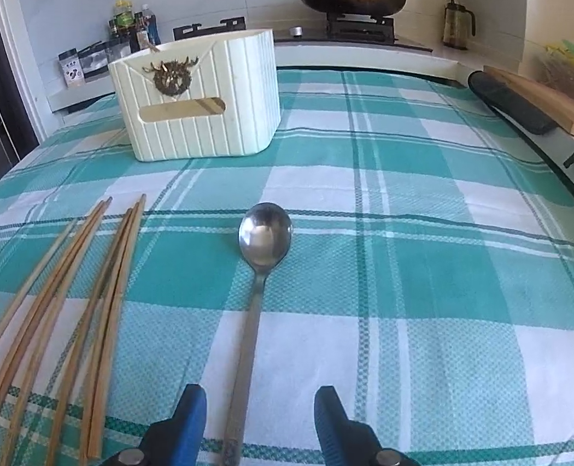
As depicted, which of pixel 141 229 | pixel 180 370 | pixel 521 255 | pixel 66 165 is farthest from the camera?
pixel 66 165

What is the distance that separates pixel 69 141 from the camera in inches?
19.54

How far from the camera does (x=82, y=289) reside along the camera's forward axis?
0.679ft

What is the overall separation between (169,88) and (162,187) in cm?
10.4

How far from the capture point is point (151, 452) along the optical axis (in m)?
0.063

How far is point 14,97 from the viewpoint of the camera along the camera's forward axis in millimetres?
635

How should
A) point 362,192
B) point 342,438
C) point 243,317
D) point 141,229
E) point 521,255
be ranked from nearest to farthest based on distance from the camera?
point 342,438
point 243,317
point 521,255
point 141,229
point 362,192

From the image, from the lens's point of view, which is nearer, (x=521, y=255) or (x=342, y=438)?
(x=342, y=438)

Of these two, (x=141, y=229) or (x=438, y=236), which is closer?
(x=438, y=236)

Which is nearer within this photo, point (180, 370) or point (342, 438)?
point (342, 438)

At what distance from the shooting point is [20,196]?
35.2 cm

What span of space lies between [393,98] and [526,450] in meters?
0.519

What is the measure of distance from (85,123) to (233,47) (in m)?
0.462

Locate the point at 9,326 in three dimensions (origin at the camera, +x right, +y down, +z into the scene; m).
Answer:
(-0.207, 0.058, 0.181)

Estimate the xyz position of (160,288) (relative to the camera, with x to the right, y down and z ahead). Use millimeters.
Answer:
(-81, 34, 203)

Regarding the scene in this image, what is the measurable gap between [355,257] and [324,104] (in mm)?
331

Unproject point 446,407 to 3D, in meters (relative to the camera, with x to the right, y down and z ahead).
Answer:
(0.080, 0.079, 0.133)

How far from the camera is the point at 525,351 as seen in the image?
0.501 ft

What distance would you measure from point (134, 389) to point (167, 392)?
0.064ft

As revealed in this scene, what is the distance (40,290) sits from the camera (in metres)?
0.209

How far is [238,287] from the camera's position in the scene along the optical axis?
0.201 metres

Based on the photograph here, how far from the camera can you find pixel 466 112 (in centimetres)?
47.6

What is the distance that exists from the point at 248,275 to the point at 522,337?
17.8 cm
